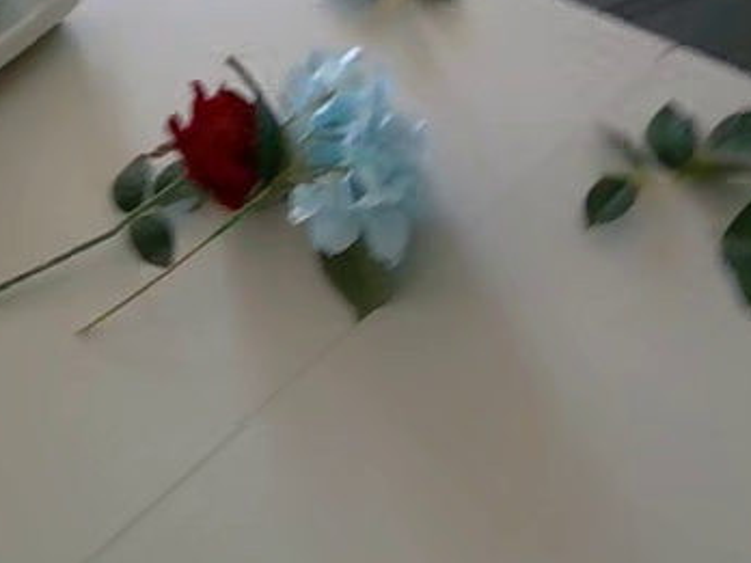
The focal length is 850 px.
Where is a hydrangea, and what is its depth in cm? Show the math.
Position in the image: (354, 165)
Edges: (352, 50), (352, 244)
Size in the image = 244 - 50 = 194 px
Actual size ~ 12.5 cm
Depth = focal length * actual size / size in the image = 850 * 12.5 / 194 = 54.8 cm
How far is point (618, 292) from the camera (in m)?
0.499
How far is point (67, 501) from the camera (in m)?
0.538
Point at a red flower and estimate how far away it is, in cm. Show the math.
Position in the image: (221, 145)
Edges: (195, 181), (247, 100)
Size in the image = sqrt((247 - 195)**2 + (181 - 100)**2) = 96 px
Actual size ~ 6.9 cm
Depth = focal length * actual size / size in the image = 850 * 6.9 / 96 = 61.1 cm
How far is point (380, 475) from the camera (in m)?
0.481
